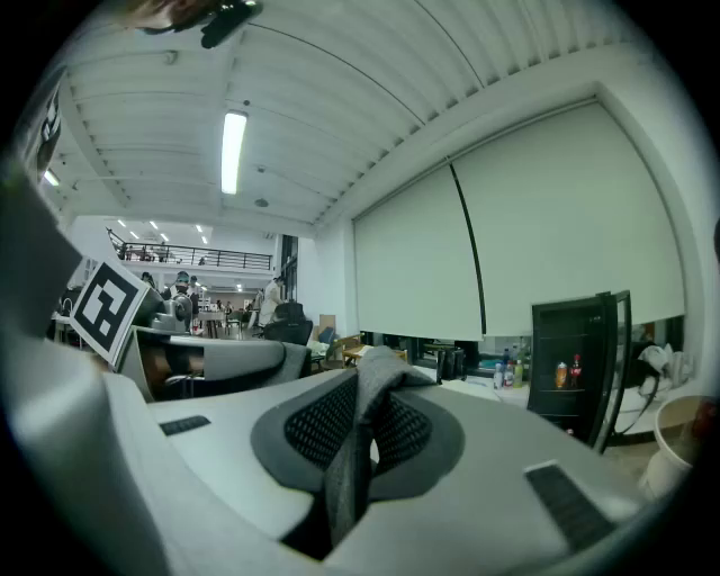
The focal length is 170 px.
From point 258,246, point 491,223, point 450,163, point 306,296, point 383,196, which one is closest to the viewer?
point 491,223

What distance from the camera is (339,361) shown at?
2.153 metres

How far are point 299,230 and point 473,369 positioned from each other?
11.592 ft

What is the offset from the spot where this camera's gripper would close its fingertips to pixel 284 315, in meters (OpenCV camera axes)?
(-0.731, 0.227, 1.417)

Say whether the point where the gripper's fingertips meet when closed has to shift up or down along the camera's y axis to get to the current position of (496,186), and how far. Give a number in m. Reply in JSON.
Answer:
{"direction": "up", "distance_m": 0.905}

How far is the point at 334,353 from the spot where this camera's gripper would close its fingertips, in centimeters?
234.1

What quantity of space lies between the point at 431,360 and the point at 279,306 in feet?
5.662

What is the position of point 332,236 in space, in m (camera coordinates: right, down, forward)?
(-0.506, -0.858, 2.862)

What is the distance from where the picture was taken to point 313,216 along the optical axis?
3.082m

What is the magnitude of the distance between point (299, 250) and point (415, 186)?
338.7cm

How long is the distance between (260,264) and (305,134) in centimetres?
482.9

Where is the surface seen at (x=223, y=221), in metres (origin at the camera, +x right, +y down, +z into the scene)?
(-2.398, -1.132, 2.366)

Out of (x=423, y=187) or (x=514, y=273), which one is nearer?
(x=514, y=273)

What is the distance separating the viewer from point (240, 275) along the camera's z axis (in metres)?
4.832

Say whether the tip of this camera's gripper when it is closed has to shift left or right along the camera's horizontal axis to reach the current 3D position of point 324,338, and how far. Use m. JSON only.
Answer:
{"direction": "left", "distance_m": 0.553}

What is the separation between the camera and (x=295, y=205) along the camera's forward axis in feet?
8.693

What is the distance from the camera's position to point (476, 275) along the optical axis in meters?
1.278

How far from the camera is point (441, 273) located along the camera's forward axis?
60.69 inches

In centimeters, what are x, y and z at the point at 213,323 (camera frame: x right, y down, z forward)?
(-372.5, 93.6, 342.3)

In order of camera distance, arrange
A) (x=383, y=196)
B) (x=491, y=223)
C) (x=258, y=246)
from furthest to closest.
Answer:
(x=258, y=246) > (x=383, y=196) > (x=491, y=223)

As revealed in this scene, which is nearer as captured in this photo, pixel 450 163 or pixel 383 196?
pixel 450 163

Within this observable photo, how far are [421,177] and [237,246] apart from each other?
19.266ft

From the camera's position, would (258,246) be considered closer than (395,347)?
No

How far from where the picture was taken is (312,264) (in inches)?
139.35

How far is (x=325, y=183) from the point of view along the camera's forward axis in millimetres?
2230

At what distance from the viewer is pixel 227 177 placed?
136.1 cm

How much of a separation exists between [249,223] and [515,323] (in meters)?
3.829
